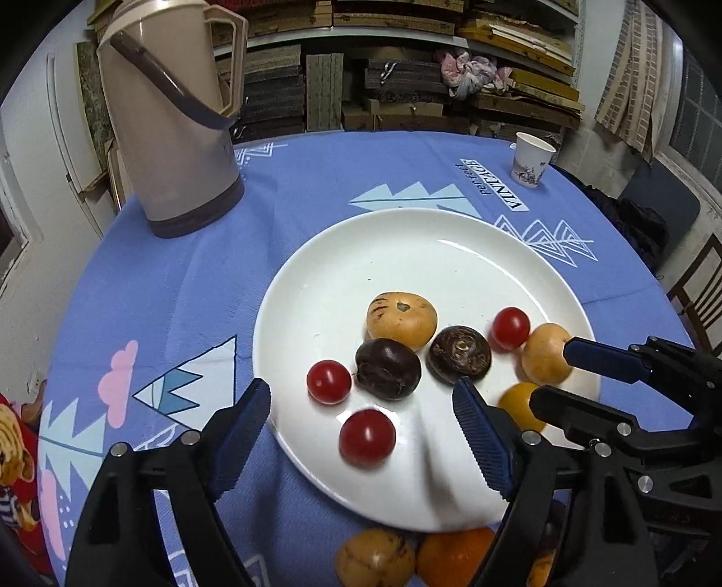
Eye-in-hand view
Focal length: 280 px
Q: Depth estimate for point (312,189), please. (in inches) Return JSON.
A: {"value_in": 13.7}
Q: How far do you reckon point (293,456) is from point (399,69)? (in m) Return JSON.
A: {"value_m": 1.371}
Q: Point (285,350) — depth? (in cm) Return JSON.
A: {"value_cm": 18.1}
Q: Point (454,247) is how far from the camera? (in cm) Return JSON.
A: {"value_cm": 25.2}
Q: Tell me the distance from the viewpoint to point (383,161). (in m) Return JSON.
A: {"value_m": 0.405}
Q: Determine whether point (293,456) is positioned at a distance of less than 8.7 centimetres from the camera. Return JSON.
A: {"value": false}
